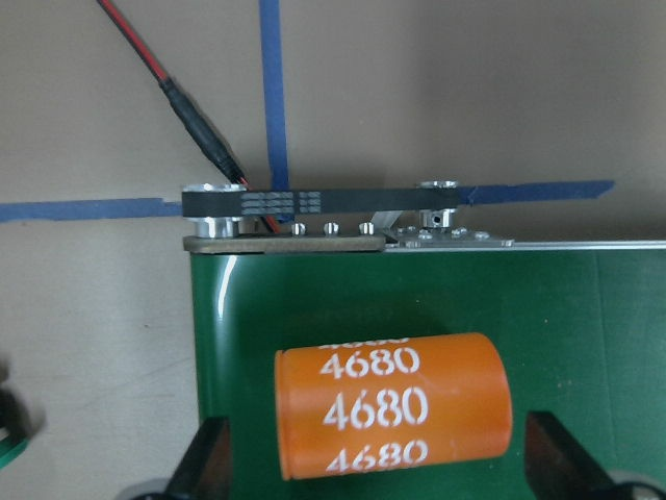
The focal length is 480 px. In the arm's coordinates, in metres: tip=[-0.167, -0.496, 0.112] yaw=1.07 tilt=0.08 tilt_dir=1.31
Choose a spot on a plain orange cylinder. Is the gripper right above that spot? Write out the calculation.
Plain orange cylinder: pixel (373, 405)
Where the gripper would land: (369, 415)
Offset right in the image: about 0.001 m
Offset up in the image: about 0.002 m
Image right, in the arm's axes = (cos(yaw), sin(yaw)) = (cos(1.07), sin(1.07)) = (0.480, 0.877)
Image up, in the arm's axes = (-sin(yaw), cos(yaw)) = (-0.877, 0.480)
Move = offset right * image right + offset up * image up = 0.001 * (0.480, 0.877) + 0.002 * (-0.877, 0.480) = (-0.001, 0.002) m
Target = tip + move = (-0.167, -0.496) + (-0.001, 0.002) = (-0.168, -0.494) m
Length of the move = sqrt((-0.001)^2 + 0.002^2) = 0.002 m
Lined up (within 0.02 m)? 0.002 < 0.02, so yes
